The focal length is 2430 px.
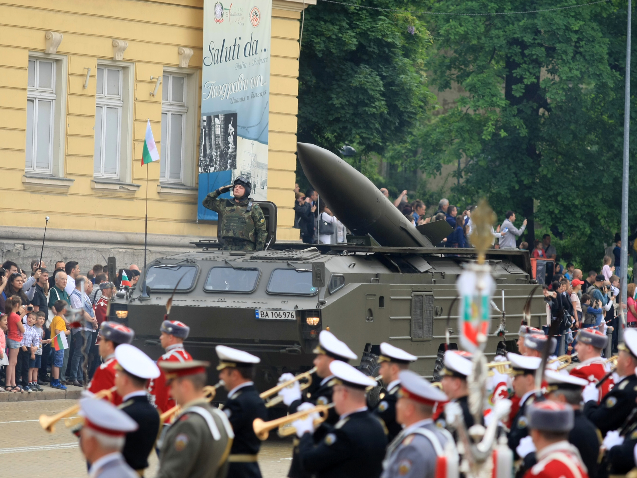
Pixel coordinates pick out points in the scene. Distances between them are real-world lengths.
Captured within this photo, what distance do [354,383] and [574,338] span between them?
3415cm

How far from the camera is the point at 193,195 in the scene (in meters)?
52.0

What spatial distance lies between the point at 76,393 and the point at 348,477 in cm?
2375

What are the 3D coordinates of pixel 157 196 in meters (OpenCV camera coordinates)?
(-3.36, -0.89, 50.88)

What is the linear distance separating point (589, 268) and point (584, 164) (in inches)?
200

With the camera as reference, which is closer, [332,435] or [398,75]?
[332,435]

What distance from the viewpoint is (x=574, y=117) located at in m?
67.6

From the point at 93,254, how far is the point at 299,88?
16.1m

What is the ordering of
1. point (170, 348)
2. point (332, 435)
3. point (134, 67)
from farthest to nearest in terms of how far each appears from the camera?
1. point (134, 67)
2. point (170, 348)
3. point (332, 435)

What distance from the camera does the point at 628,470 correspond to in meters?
15.5

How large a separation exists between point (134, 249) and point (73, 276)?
8.48 metres

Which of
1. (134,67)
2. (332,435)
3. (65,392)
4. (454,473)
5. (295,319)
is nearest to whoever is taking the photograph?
(454,473)

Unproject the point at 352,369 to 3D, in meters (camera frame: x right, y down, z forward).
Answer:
(0.21, 0.80, 15.02)

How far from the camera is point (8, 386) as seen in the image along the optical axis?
36.4 m

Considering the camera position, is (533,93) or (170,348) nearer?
(170,348)

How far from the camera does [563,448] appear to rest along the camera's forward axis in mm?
11443

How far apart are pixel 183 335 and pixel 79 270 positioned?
25.6 m

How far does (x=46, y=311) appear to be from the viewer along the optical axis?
37889 mm

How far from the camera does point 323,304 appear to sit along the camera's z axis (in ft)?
97.8

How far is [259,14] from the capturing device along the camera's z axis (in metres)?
52.3

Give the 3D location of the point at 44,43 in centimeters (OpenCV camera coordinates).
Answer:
(-528, -376, 4696)

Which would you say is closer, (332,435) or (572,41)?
(332,435)

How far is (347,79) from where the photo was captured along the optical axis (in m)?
62.1
